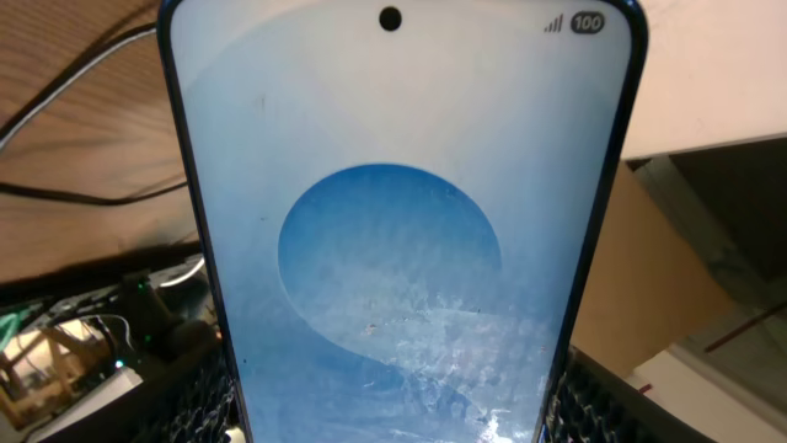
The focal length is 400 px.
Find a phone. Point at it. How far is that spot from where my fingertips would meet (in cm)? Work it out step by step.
Where the fingertips would meet: pixel (392, 363), depth ≈ 9.5 cm
Phone: pixel (402, 124), depth ≈ 6.3 cm
Forward = object depth − fingertip depth = 6.3 − 9.5 = -3.2 cm
Right of the fingertips ≈ 0.2 cm
Down from the fingertips ≈ -4.9 cm
Total distance = √(forward² + right² + down²) = √((-3.2)² + 0.2² + (-4.9)²) = 5.9 cm
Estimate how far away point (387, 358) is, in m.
0.082
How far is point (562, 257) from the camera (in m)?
0.072
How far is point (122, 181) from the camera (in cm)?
31.8
